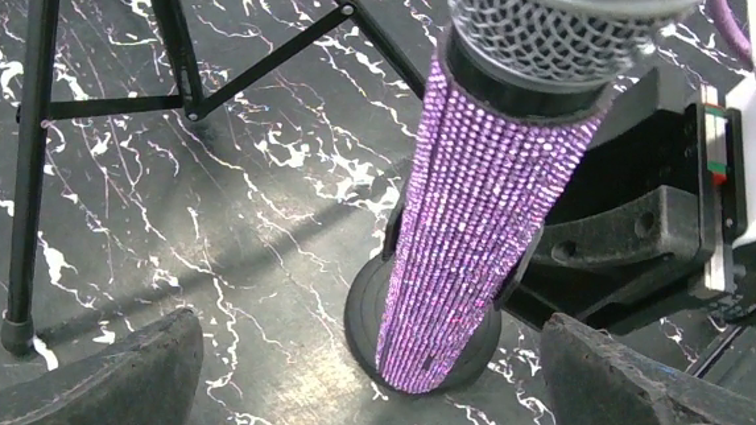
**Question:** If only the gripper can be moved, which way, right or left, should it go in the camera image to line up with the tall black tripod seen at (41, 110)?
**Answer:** left

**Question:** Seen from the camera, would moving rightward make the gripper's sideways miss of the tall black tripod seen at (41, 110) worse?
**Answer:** yes

